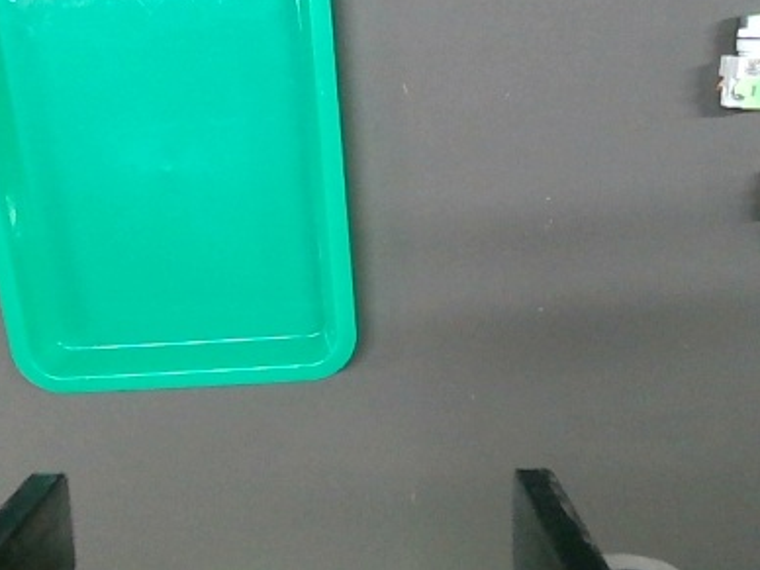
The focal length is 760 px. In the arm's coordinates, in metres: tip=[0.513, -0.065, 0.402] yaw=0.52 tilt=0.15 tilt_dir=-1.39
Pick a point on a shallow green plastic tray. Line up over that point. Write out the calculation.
Shallow green plastic tray: at (143, 65)
Spot straight below the gripper: (357, 190)
Error right in the picture: about -0.151 m
Error up in the picture: about 0.094 m
Picture right, in the arm's axes = (cos(yaw), sin(yaw)) = (cos(0.52), sin(0.52)) = (0.868, 0.497)
Picture up, in the arm's axes = (-sin(yaw), cos(yaw)) = (-0.497, 0.868)
Move = error right * picture right + error up * picture up = -0.151 * (0.868, 0.497) + 0.094 * (-0.497, 0.868) = (-0.178, 0.007) m
Target = tip + move = (0.513, -0.065) + (-0.178, 0.007) = (0.335, -0.058) m
Distance to move = sqrt((-0.178)^2 + 0.007^2) = 0.178 m
Lined up before moving (within 0.02 m)? 0.178 >= 0.02, so no
